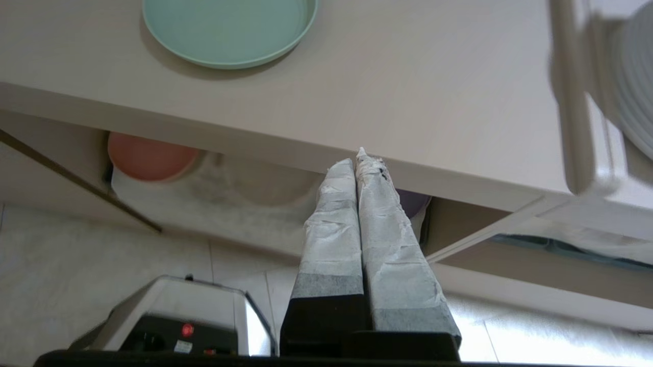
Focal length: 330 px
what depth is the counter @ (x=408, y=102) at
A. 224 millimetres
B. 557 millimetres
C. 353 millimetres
C.
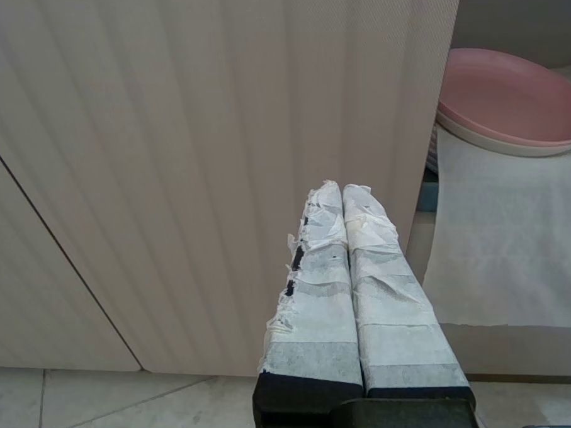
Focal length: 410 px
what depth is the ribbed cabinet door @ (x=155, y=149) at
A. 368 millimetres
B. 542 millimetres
A.
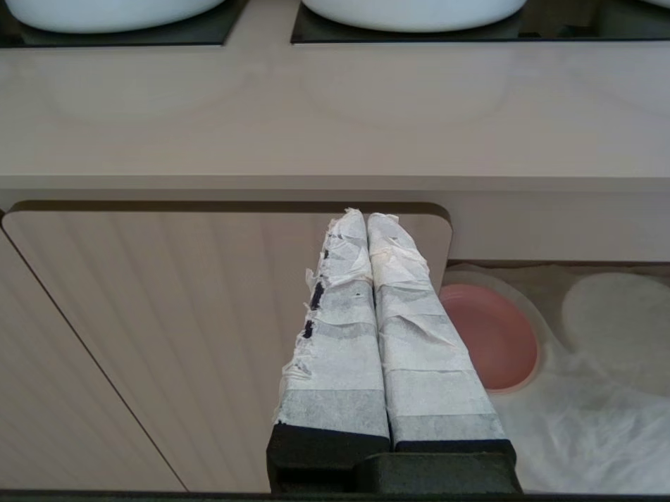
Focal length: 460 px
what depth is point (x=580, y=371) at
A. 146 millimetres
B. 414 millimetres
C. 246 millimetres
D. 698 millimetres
D.
